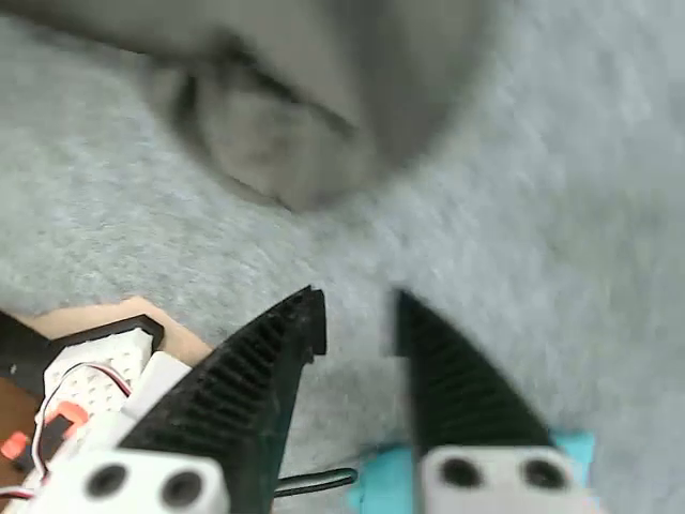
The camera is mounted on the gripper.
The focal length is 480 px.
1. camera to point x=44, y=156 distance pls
225 millimeters
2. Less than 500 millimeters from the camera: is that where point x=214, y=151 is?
yes
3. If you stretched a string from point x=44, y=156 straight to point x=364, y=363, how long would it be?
190 millimeters
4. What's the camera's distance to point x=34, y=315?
264 millimeters
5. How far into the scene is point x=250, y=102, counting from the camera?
212 millimeters
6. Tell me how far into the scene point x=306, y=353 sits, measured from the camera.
129 millimeters
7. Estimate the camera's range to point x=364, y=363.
272 millimeters
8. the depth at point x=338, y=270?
247 millimeters
